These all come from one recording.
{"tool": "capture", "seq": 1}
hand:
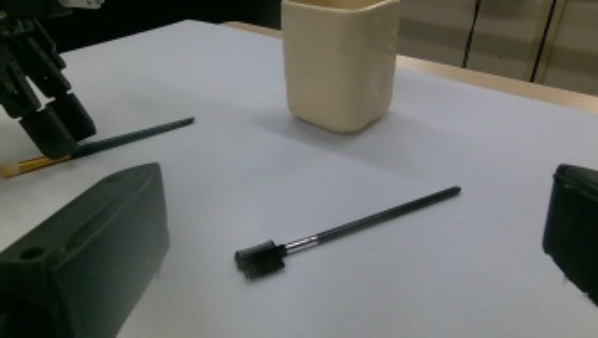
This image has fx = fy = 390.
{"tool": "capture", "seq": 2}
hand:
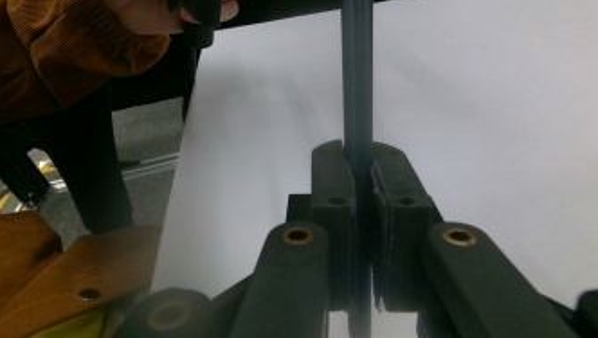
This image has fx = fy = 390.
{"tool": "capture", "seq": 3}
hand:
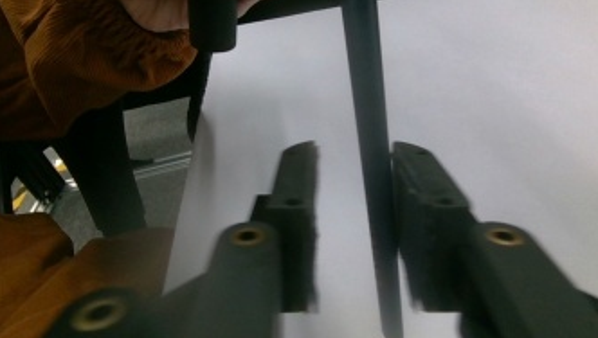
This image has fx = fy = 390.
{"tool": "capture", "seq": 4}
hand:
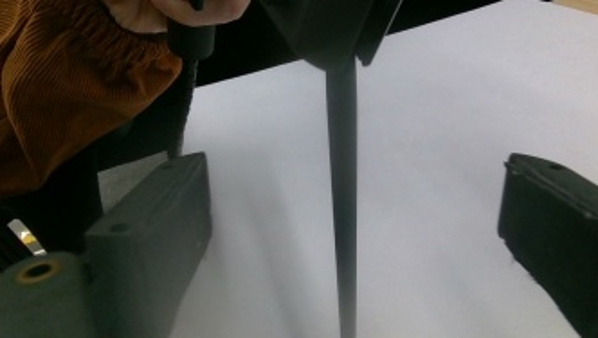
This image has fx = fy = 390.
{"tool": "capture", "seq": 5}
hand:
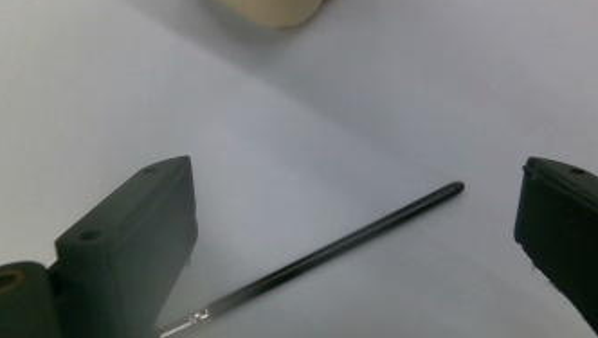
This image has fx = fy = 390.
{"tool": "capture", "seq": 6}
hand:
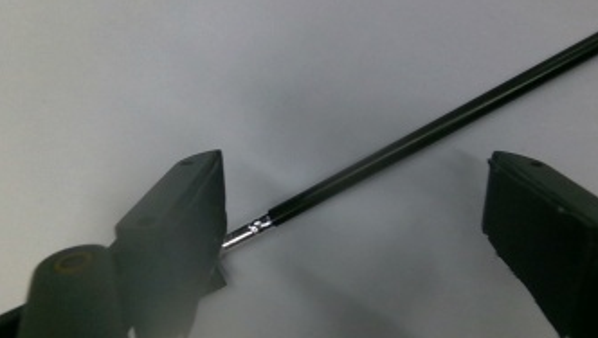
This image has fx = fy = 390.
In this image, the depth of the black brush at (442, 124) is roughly 11.1 cm.
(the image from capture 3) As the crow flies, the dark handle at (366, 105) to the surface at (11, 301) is 29.9 cm.
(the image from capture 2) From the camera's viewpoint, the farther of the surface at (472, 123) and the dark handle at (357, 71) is the surface at (472, 123).
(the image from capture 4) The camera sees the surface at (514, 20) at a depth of 47.4 cm.
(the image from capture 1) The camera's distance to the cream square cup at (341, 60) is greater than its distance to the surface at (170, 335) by 10.3 cm.
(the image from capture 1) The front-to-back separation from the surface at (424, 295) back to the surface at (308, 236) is 4.2 cm.
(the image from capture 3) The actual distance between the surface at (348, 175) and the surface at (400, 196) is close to 17.1 cm.
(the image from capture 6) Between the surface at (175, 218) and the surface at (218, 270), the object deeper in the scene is the surface at (218, 270).
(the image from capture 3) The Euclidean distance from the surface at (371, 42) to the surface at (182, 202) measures 22.1 cm.
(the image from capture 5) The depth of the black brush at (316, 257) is 15.9 cm.
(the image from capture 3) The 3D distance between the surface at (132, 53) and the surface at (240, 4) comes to 9.0 cm.
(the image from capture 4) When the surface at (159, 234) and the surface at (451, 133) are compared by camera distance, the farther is the surface at (451, 133).
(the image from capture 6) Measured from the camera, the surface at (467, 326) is 11.9 cm away.
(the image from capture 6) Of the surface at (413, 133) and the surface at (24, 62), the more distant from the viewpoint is the surface at (24, 62).
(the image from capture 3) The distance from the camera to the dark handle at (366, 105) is 8.5 cm.
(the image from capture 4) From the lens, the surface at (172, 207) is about 8.2 cm away.
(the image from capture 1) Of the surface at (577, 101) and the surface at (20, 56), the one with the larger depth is the surface at (577, 101).
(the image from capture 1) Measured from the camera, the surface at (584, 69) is 123.3 cm away.
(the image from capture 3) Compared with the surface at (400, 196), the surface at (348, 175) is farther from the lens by 17.1 cm.
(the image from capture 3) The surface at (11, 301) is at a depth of 27.5 cm.
